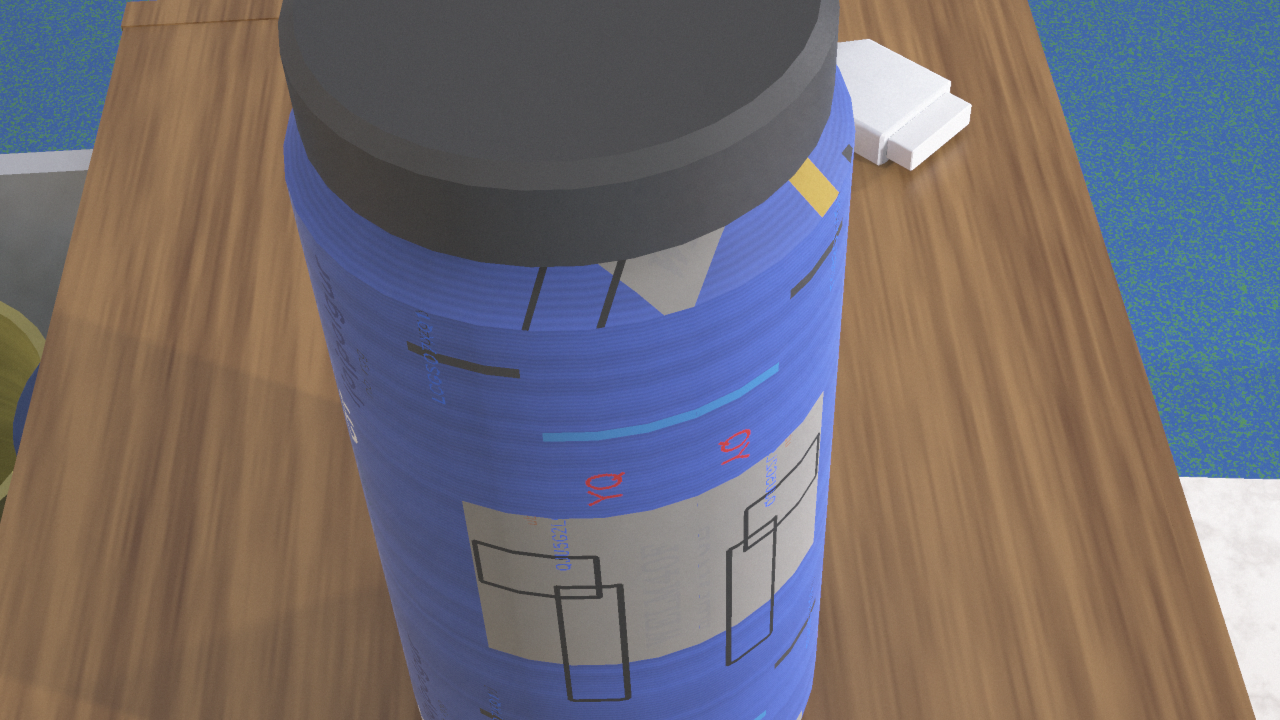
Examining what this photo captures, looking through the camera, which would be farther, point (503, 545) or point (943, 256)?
point (943, 256)

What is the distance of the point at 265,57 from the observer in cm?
41.8

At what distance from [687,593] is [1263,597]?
0.434 m

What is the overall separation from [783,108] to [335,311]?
0.195 ft

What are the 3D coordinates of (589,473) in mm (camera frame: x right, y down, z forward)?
(-6, 13, 206)

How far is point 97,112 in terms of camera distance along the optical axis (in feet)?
6.560

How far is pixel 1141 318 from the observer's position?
5.678ft

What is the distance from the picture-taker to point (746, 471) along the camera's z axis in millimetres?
217

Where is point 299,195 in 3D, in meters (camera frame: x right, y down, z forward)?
(-0.039, -0.019, 0.202)

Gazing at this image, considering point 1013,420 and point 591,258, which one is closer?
point 591,258

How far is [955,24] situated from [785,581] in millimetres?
212

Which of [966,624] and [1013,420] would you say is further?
[1013,420]

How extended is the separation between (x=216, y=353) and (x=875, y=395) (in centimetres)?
13.3

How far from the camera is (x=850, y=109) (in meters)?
0.210

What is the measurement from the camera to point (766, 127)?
18.2 centimetres

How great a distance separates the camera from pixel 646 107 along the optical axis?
18.1cm

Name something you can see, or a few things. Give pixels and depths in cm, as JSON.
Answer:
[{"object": "plug", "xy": [897, 105], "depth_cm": 38.4}]

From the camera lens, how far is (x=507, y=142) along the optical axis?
17.8cm
